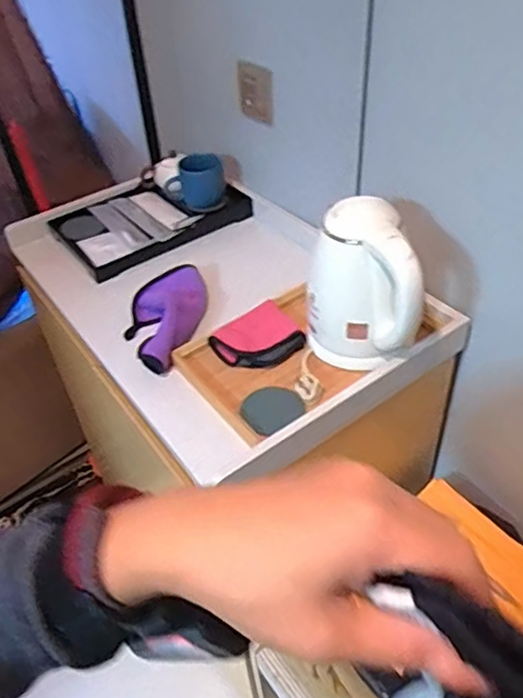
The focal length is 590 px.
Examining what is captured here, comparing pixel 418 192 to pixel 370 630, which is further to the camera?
pixel 418 192

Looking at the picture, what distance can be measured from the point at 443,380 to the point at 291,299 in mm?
251

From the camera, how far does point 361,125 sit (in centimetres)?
83.2

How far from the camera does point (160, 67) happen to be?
3.686 feet

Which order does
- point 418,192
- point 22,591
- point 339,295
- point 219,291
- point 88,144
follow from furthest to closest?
1. point 88,144
2. point 219,291
3. point 418,192
4. point 339,295
5. point 22,591

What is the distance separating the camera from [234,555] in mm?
231

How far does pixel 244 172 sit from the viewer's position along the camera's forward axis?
111.2 cm

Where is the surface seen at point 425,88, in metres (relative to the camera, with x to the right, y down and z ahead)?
(0.218, -0.344, 0.776)

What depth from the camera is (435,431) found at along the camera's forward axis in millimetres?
930

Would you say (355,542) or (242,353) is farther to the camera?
(242,353)

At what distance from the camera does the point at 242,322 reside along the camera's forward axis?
2.801 ft

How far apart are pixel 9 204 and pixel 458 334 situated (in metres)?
0.962

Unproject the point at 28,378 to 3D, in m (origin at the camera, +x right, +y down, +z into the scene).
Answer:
(-0.601, 0.077, 1.518)

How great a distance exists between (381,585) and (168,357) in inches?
25.02

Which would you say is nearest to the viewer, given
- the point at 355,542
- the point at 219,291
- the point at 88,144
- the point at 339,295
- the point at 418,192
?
the point at 355,542

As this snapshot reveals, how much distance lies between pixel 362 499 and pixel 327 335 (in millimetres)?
570

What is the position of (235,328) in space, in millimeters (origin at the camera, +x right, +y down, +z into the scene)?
(-37, -30, 844)

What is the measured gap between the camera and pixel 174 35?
1039mm

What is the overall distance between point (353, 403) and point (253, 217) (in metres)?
0.523

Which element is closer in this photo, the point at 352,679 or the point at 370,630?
the point at 370,630

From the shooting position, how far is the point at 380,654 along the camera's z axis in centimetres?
21.8

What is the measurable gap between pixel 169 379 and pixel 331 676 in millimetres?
482

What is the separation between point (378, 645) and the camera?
219 mm
